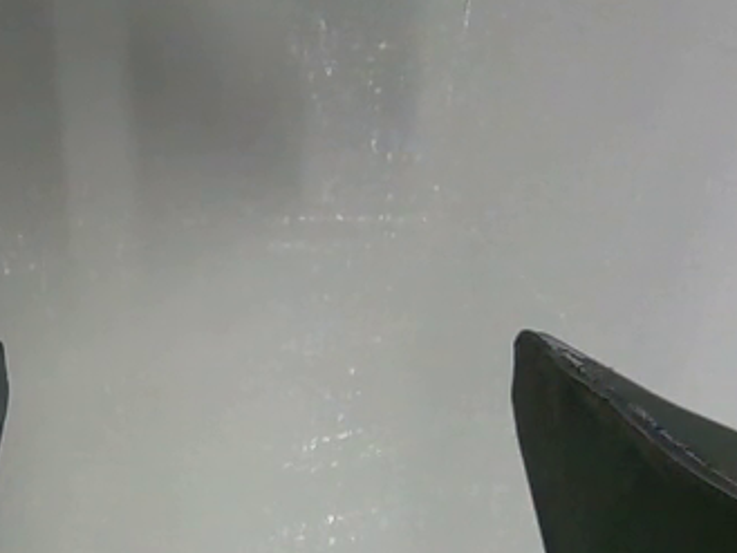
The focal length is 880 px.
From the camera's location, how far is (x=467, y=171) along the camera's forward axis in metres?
0.197

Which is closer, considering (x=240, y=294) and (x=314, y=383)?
(x=240, y=294)

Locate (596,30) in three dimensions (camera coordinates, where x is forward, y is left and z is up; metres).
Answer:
(0.191, -0.048, 0.052)

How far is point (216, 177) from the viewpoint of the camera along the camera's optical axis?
0.173 meters

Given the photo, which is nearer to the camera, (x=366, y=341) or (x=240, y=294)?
(x=240, y=294)

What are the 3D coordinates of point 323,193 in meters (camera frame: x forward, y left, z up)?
(0.185, 0.010, 0.018)

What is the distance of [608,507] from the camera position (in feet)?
0.372

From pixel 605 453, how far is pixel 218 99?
0.311 feet

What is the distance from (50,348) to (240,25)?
0.078m

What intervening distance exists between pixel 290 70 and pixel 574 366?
7.8 centimetres

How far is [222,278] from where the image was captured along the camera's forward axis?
186mm

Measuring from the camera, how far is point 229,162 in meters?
0.172

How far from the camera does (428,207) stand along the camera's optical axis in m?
0.198

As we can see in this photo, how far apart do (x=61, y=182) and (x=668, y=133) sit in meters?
0.139

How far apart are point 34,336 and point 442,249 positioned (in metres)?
0.093

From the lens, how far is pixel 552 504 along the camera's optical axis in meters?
0.135

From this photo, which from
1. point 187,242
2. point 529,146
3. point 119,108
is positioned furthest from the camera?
point 529,146

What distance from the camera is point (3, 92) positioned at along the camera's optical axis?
14.7cm

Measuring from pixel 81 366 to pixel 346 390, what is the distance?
0.215 feet

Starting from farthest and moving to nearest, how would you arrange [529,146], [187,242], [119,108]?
[529,146] → [187,242] → [119,108]

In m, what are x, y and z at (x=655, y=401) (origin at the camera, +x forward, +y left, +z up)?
(0.116, -0.036, -0.016)

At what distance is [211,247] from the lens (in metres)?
0.181
